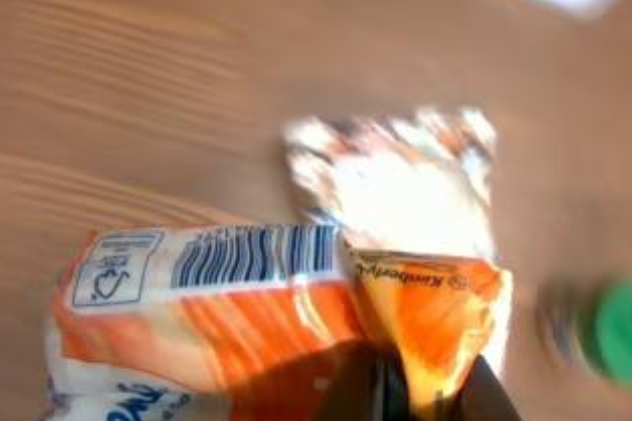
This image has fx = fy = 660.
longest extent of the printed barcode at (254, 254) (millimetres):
25
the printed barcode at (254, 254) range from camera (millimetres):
100
